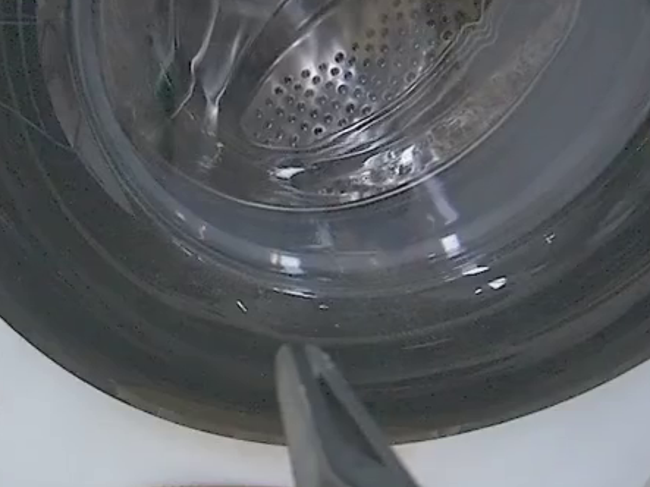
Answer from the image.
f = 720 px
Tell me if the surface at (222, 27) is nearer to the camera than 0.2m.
No.
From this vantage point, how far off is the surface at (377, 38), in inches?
Roughly 17.4in.
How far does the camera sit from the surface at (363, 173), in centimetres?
Roughly 47.4cm.
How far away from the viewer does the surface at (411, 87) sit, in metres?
Roughly 0.459m.
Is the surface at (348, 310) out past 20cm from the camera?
Yes.
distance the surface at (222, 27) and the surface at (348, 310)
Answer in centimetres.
Roughly 18.3cm.
